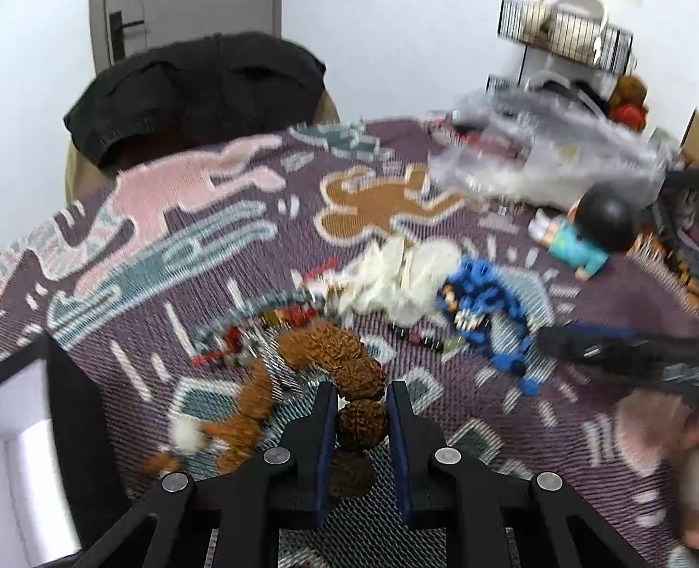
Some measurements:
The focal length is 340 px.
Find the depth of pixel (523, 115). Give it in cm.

~34 cm

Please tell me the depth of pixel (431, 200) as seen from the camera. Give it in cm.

~32 cm

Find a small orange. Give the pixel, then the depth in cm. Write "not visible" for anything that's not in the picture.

not visible

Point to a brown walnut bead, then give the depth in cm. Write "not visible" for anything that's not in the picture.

(361, 423), 11 cm

